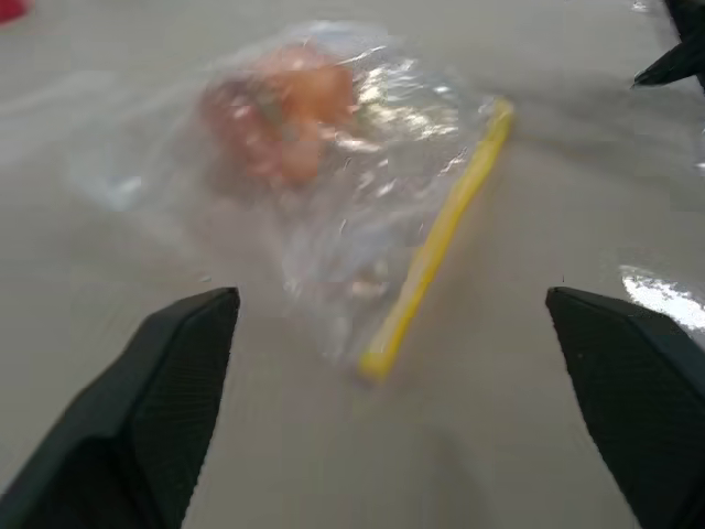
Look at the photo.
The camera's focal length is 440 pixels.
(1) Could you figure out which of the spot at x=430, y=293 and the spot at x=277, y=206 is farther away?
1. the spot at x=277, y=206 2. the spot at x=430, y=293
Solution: 1
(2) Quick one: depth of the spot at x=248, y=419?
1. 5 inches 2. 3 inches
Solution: 1
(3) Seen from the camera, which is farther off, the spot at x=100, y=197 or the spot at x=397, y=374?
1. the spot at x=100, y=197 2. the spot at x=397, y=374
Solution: 1
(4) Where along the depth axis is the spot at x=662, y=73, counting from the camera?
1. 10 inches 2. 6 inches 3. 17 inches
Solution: 1
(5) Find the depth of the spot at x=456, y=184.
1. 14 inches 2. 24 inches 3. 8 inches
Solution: 3
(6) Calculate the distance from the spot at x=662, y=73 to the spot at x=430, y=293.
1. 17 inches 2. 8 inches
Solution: 2
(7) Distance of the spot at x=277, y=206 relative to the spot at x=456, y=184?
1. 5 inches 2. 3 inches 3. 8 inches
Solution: 2
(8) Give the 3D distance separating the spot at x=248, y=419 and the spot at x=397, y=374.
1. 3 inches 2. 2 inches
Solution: 2
